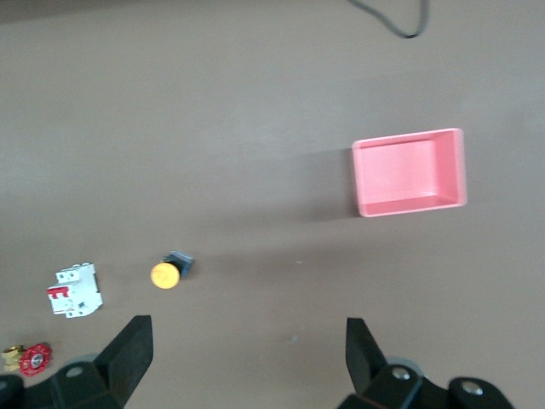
1. What depth would a depth sensor at the camera report for the spot at (65, 245)? Tell me briefly.
Approximately 561 mm.
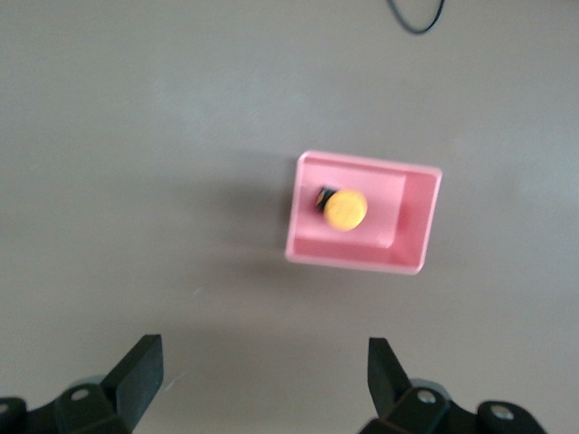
2. What depth would a depth sensor at the camera report for the spot at (387, 327)? Tell me briefly.
Approximately 455 mm.
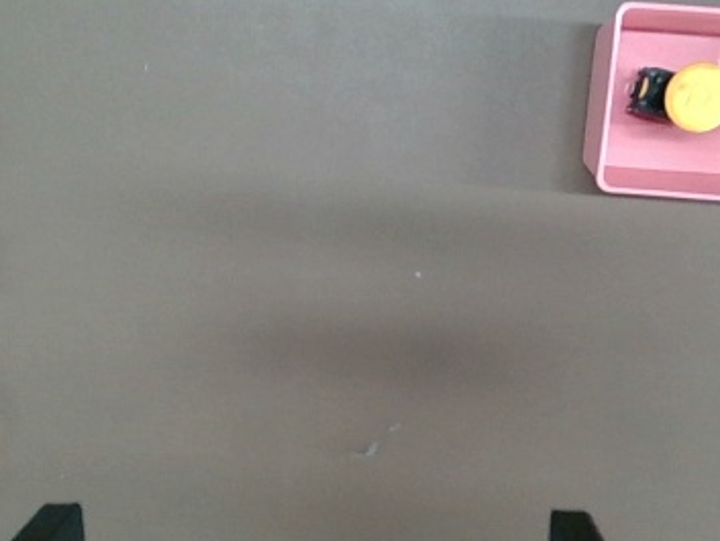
3. What depth would a depth sensor at the camera report for the spot at (64, 311)? Tell me briefly.
Approximately 561 mm.
